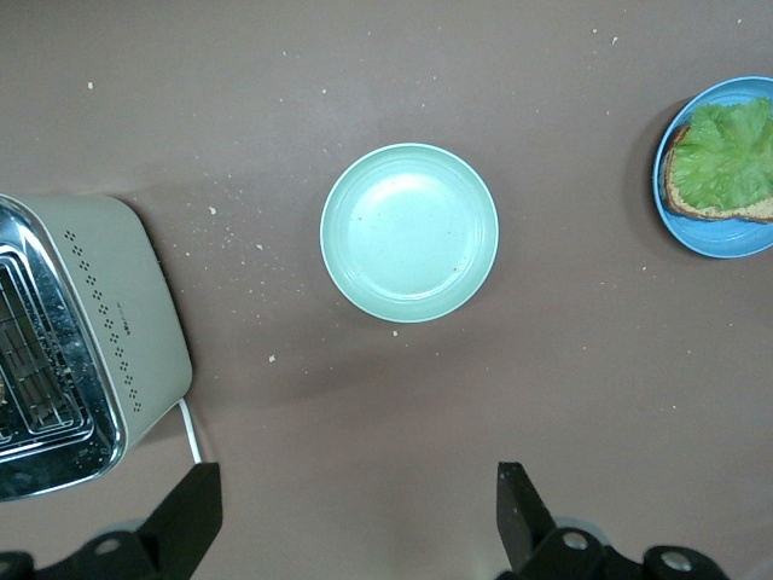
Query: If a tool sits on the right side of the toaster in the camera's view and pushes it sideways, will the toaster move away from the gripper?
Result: Yes.
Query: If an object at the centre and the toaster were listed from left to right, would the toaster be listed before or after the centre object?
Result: Before.
